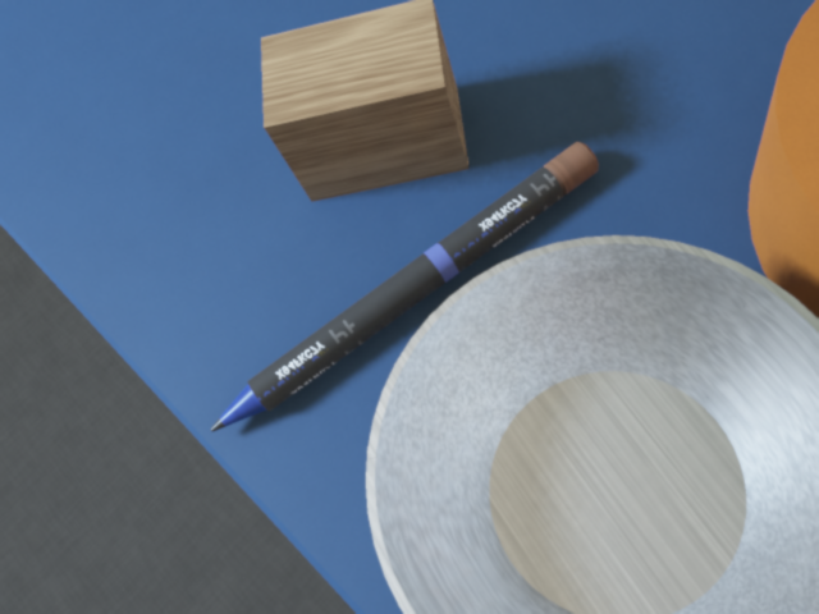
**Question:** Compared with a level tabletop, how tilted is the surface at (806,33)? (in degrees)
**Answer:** 0 deg

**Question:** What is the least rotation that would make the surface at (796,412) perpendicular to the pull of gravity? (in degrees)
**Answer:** 52 deg

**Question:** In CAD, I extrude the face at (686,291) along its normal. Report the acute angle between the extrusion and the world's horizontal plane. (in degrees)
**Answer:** 36 deg

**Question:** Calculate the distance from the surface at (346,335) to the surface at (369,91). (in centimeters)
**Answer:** 6.8 cm

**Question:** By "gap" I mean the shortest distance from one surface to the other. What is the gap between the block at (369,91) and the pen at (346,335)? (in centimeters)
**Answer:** 1.8 cm

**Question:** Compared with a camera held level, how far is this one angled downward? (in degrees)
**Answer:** 63 deg

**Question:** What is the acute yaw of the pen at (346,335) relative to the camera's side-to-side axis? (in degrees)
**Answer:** 34 deg

